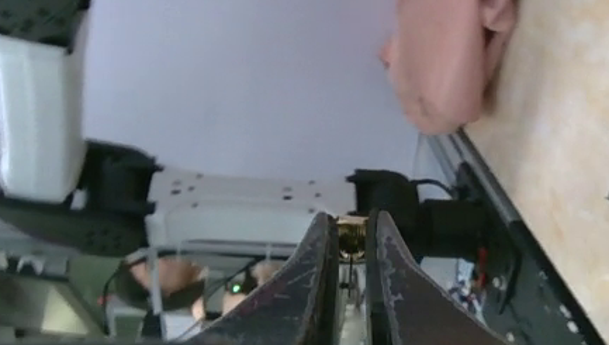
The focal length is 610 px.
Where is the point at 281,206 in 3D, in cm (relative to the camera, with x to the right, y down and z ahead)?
(-1.9, 3.1, 58.8)

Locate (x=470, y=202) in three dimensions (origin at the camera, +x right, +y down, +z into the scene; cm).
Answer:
(18.1, 3.2, 64.6)

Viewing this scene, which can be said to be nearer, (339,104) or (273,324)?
(273,324)

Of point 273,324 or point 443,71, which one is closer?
point 273,324

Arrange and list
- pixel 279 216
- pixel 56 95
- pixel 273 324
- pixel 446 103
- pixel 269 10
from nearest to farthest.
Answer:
1. pixel 273 324
2. pixel 56 95
3. pixel 279 216
4. pixel 446 103
5. pixel 269 10

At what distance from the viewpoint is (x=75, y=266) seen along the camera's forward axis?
0.971 m

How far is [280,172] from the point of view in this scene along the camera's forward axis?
3.149 ft

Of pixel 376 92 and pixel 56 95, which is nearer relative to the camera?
pixel 56 95

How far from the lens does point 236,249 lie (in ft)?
1.962

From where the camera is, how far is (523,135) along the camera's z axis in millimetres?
562

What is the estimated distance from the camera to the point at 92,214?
0.556m

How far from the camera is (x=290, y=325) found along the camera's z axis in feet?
0.267

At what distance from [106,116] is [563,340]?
68.9cm

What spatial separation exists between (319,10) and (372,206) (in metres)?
0.352

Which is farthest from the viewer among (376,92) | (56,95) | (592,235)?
(376,92)

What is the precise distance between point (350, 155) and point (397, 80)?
22.8cm

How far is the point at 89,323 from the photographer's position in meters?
1.010

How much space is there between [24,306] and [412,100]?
27.99 inches

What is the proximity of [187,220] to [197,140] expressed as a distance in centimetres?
36.4

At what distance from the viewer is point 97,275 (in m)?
0.974

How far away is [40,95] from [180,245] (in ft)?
0.636

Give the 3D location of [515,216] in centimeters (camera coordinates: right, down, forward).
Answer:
(20.6, 4.2, 57.5)

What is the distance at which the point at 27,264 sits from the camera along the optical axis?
1.001 metres
